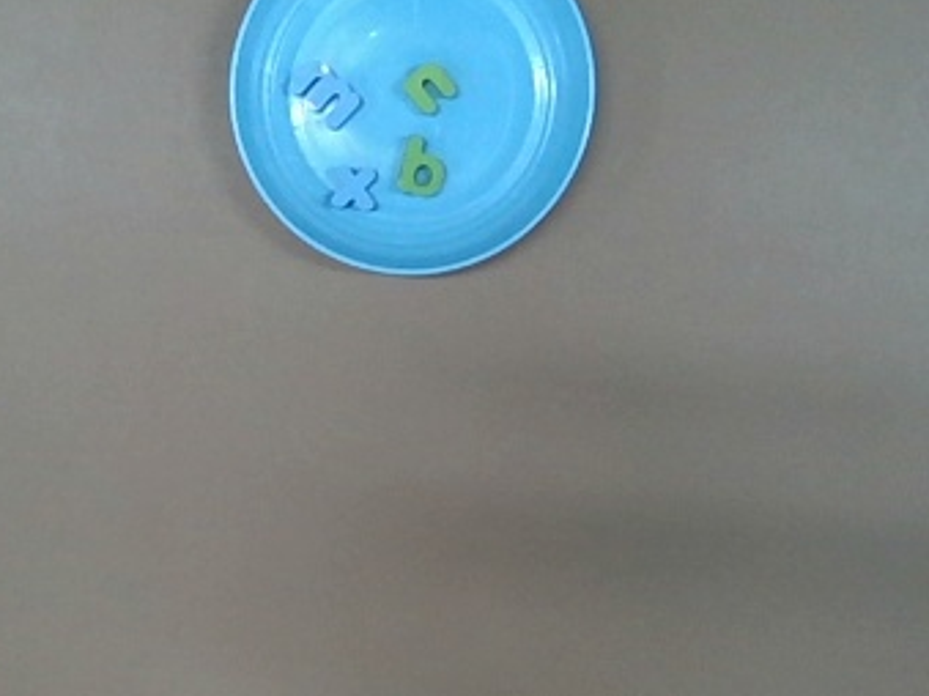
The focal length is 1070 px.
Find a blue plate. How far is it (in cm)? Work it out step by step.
Location: (415, 64)
Endpoints: (231, 89), (593, 89)
Apparent size = 593 - 231 = 362 px
True size ≈ 19.9 cm
Depth = focal length * true size / apparent size = 1070 * 19.9 / 362 = 58.8 cm
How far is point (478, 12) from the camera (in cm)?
59.2
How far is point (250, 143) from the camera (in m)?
0.593
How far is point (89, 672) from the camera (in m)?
0.659
